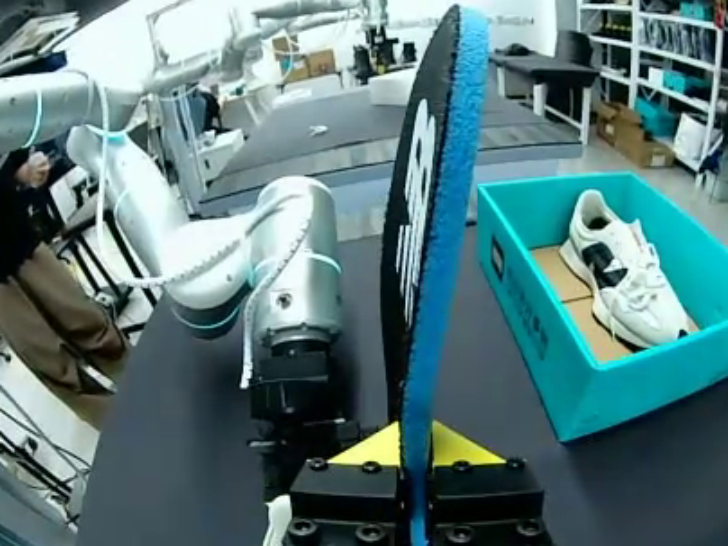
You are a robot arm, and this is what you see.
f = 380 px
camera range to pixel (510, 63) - 293.7cm
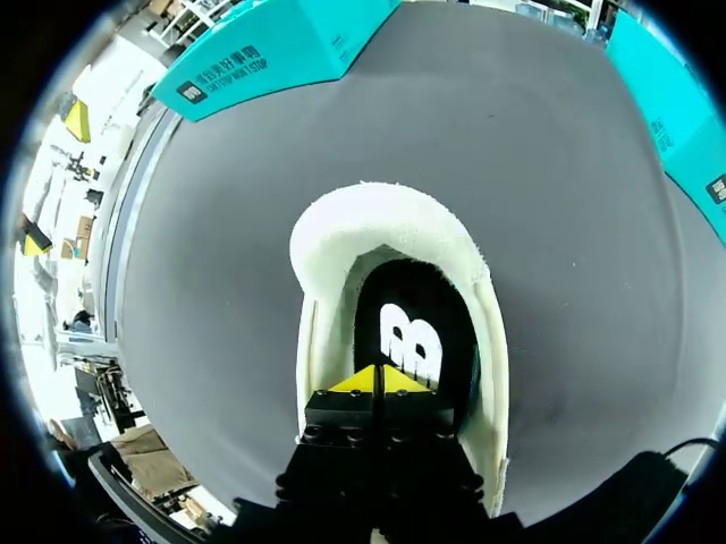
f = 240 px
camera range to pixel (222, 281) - 20.2cm
